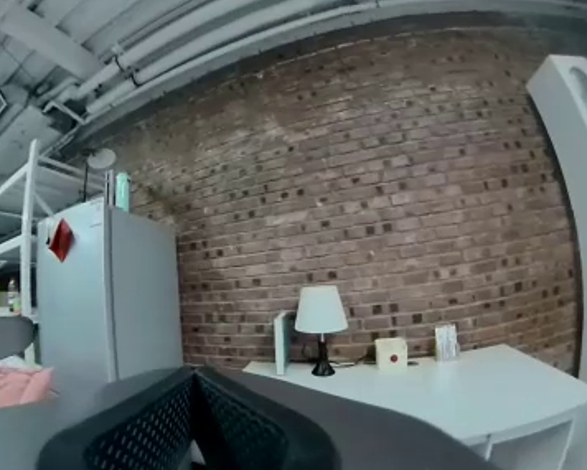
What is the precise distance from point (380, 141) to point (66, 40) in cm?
193.6

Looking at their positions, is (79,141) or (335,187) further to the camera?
(79,141)

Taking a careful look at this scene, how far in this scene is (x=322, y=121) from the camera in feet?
4.110

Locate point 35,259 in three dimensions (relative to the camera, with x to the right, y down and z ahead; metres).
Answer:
(-1.223, 0.120, 0.771)

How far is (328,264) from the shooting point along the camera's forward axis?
1163 millimetres

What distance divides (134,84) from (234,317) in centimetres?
151.3

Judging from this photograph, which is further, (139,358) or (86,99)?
(86,99)

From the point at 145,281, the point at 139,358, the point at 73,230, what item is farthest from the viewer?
the point at 145,281

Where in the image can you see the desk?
(469, 398)

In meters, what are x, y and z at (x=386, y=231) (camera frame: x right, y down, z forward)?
(0.414, -0.015, 1.153)

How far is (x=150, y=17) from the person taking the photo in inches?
43.74

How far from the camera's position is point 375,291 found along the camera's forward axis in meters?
1.127

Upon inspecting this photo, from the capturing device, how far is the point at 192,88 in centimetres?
139.1

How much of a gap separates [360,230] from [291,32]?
1.194 metres

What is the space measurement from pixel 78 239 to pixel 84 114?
1252 millimetres

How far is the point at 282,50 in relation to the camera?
4.387 ft

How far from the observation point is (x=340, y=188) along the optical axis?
1.202m

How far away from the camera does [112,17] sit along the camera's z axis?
0.980 meters
